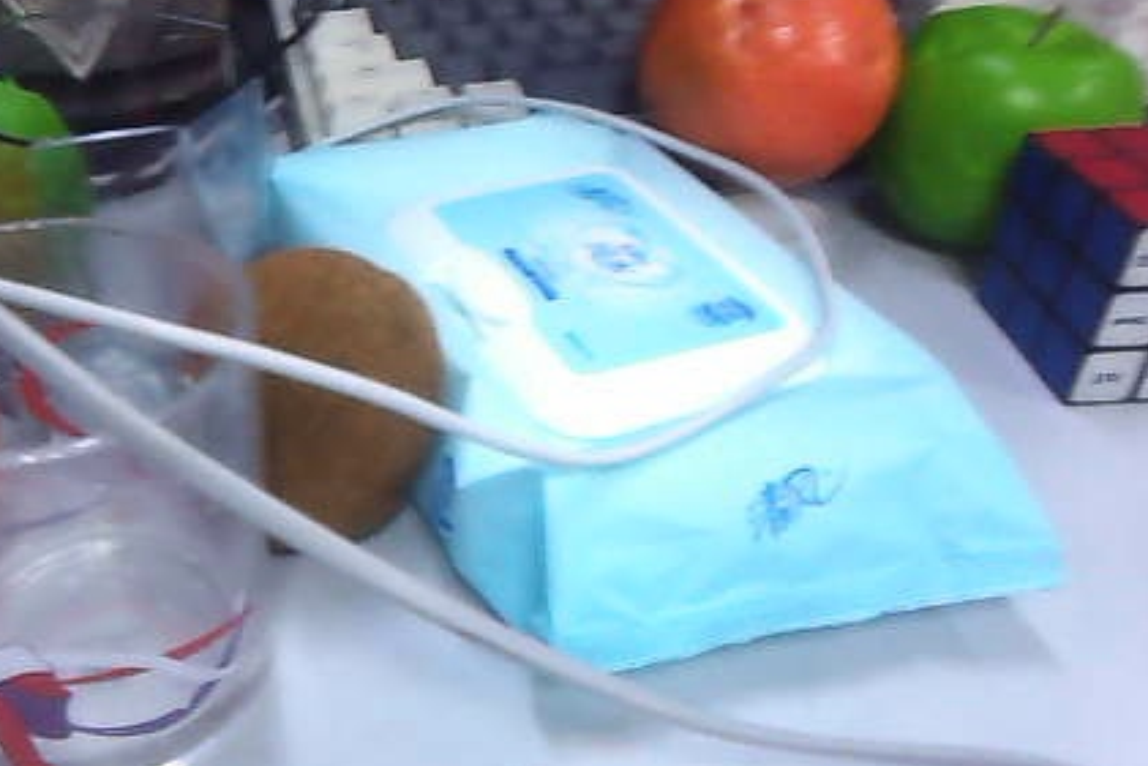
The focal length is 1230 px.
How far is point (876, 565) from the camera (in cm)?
26.3
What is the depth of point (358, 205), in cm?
35.1
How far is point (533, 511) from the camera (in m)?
0.26
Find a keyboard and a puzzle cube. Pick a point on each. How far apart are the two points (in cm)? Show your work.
Keyboard: at (533, 12), depth ≈ 47.0 cm
Puzzle cube: at (1116, 268), depth ≈ 32.2 cm
Difference in the image plane ≈ 17.5 cm
Depth difference = 47.0 - 32.2 = 14.8 cm
Distance = sqrt(difference in the image plane^2 + depth difference^2) = sqrt(17.5^2 + 14.8^2) = 22.9 cm
